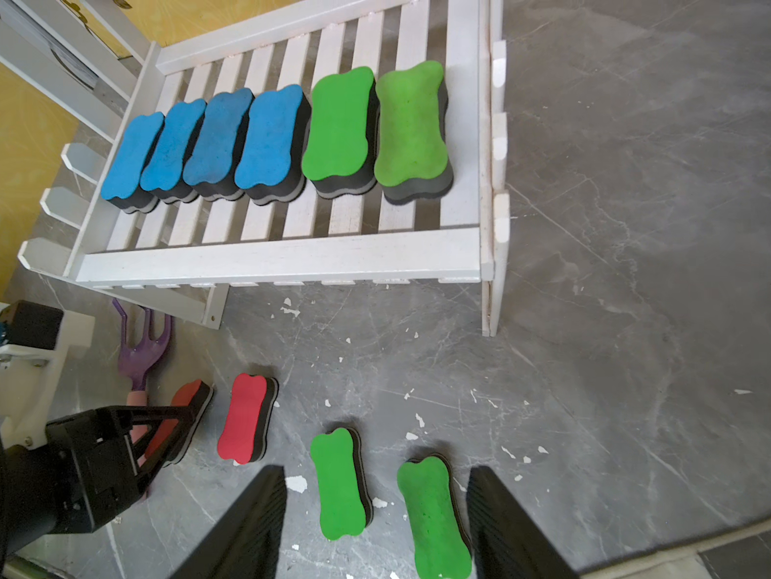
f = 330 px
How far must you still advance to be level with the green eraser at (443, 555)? 6.5 cm.
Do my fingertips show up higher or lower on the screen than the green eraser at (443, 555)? Higher.
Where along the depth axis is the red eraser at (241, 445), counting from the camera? 29.4 cm.
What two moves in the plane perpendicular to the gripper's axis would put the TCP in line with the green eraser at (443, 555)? 4.9 cm to the right and 15.9 cm down.
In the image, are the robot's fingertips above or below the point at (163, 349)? Below.
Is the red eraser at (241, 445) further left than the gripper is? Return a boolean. True
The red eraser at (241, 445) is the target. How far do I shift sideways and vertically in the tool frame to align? 11.6 cm to the left and 15.4 cm down.
